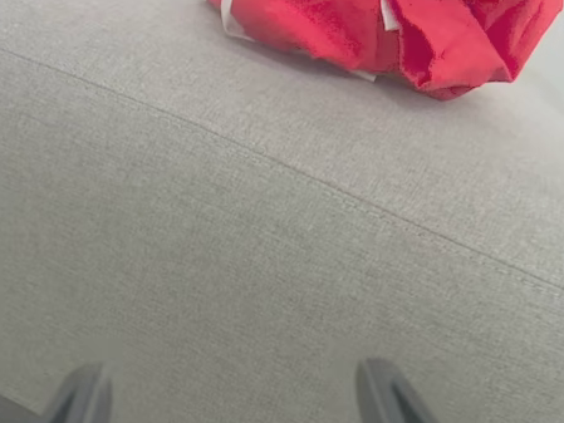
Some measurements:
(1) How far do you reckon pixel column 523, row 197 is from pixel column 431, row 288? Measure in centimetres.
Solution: 8.4 centimetres
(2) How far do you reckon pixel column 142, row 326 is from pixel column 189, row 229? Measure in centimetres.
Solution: 6.5 centimetres
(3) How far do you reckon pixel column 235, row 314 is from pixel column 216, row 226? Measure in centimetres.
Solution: 4.8 centimetres
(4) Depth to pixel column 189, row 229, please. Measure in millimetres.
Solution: 328 millimetres
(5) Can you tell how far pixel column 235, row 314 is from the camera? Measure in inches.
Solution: 12.8 inches
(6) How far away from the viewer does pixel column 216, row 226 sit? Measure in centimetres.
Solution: 32.6 centimetres
